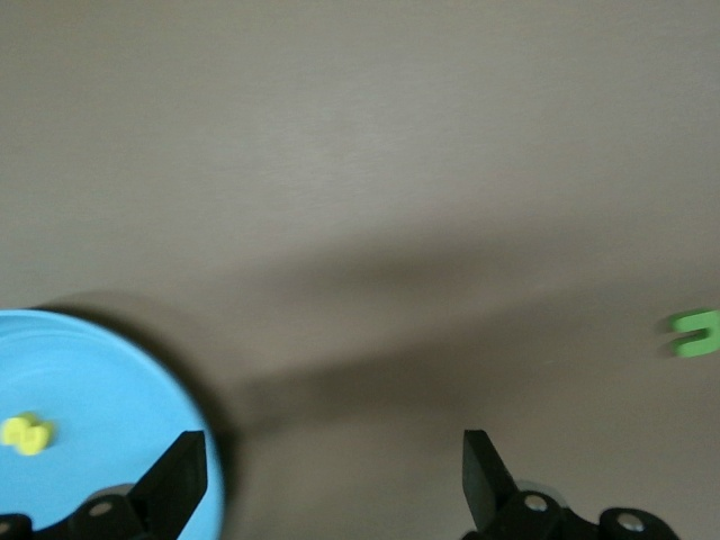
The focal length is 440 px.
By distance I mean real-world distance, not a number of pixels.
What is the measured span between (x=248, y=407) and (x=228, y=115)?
160 millimetres

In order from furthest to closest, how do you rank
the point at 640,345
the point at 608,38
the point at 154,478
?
the point at 640,345, the point at 608,38, the point at 154,478

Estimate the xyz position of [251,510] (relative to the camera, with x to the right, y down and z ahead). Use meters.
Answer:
(-0.067, 0.140, 0.259)

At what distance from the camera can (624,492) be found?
0.826 feet

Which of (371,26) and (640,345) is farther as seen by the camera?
(640,345)

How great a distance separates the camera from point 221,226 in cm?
23.3

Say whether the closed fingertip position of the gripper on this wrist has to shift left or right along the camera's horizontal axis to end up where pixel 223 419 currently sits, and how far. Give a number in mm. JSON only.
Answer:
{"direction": "left", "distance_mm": 70}

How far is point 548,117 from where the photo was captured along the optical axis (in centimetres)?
22.1

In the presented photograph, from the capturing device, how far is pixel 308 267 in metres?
0.236

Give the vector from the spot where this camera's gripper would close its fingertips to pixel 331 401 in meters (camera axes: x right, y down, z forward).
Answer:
(-0.008, 0.009, 0.083)

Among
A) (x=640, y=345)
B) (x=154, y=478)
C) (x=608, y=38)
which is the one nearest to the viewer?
(x=154, y=478)

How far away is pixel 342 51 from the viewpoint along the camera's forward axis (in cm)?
21.8

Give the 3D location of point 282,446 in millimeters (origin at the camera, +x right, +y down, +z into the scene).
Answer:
(-47, 99, 252)

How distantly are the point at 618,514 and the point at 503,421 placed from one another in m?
0.152

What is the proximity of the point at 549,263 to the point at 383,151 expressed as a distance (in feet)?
0.350

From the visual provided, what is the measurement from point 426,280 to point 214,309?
0.386ft

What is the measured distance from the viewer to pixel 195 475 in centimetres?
14.0

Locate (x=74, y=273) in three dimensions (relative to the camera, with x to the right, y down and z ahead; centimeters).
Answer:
(-16.0, -0.1, 23.9)

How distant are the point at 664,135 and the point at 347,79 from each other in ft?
0.540

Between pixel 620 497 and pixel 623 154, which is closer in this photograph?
pixel 623 154

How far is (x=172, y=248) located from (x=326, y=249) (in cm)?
8.4

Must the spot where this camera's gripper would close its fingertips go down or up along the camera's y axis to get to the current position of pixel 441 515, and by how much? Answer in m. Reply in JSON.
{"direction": "down", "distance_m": 0.081}

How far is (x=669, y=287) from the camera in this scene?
233 millimetres

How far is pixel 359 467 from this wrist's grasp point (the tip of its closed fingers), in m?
0.102

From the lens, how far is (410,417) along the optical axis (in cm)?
24.8

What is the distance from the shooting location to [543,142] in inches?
8.76
